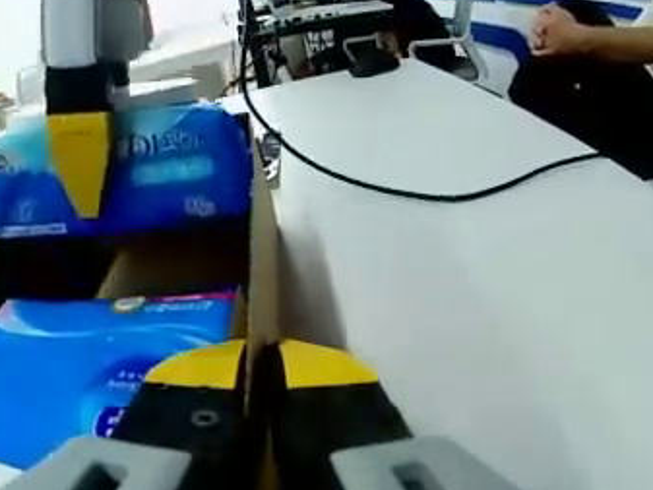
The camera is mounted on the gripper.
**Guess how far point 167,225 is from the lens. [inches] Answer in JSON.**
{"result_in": 7.0}

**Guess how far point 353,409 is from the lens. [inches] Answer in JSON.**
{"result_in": 3.5}

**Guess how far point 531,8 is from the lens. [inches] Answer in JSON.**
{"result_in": 97.9}

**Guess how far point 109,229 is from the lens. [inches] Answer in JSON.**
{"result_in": 6.7}

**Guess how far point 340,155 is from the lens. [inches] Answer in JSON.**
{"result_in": 16.3}

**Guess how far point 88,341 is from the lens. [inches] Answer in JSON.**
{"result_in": 5.7}

